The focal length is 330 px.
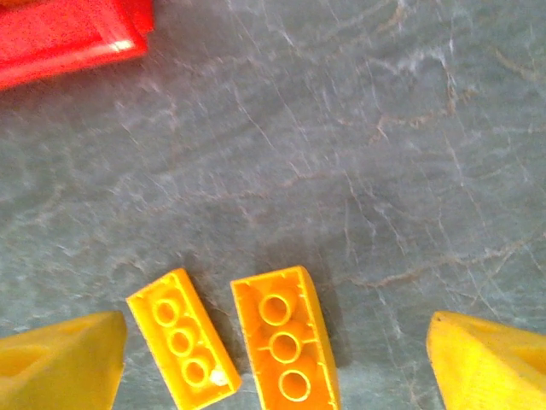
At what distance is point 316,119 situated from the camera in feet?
0.52

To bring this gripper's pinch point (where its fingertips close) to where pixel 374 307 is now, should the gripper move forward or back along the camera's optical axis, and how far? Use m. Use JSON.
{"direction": "forward", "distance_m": 0.058}

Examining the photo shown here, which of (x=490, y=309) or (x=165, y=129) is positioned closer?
(x=490, y=309)

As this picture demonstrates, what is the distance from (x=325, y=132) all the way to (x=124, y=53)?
100mm

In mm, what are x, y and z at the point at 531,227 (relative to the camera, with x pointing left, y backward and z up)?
(-105, -136, -10)

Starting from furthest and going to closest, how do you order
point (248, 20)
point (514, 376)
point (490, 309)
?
point (248, 20) > point (490, 309) > point (514, 376)

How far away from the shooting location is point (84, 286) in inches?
7.59

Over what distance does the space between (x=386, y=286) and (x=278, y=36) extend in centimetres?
13.1

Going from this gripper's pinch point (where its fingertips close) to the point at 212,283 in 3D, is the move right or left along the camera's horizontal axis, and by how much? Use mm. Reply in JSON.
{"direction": "left", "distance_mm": 33}

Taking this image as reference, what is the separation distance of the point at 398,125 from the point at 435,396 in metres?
0.12

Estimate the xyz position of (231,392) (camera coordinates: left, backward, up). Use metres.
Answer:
(0.021, -0.154, -0.088)

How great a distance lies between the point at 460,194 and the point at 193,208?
12.7 cm

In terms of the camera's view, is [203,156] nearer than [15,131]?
Yes

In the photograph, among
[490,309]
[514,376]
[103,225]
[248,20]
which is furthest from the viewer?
[103,225]

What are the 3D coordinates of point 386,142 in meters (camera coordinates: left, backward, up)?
(-0.050, -0.151, 0.027)

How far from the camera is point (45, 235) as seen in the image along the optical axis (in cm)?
20.1

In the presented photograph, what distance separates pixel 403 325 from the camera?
5.83 inches

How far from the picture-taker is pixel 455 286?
0.14 metres

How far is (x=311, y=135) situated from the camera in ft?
0.52

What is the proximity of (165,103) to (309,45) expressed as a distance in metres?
0.08

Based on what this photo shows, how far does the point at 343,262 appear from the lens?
0.509ft

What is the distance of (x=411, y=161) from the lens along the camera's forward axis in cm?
14.8

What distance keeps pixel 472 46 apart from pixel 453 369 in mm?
131

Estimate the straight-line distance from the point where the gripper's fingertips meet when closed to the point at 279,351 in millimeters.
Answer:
55

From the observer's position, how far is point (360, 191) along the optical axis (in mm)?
154

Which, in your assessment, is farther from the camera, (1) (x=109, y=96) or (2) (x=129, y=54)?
(1) (x=109, y=96)

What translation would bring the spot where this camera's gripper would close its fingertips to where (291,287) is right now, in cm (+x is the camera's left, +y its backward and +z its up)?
(-0.6, -4.8, -0.1)
